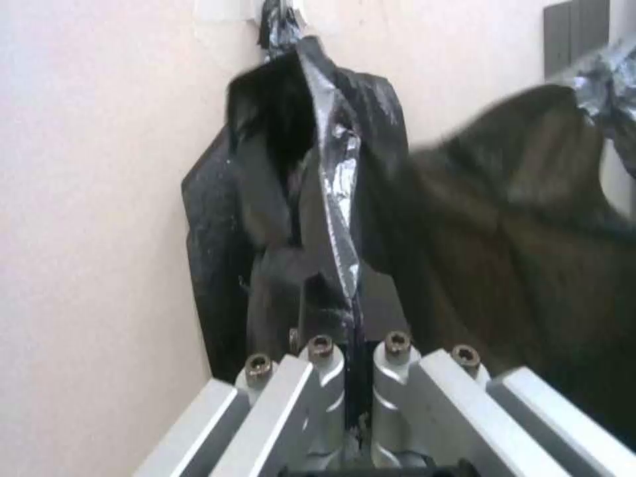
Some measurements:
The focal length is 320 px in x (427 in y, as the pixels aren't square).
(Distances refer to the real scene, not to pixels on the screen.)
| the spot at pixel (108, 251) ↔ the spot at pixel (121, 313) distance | 51 mm |
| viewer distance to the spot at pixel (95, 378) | 333 mm |
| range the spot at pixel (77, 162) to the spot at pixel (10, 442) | 213 mm |
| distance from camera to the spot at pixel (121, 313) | 339 mm |
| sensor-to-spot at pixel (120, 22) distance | 321 mm |
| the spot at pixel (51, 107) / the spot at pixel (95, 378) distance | 207 mm |
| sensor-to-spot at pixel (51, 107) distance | 303 mm |
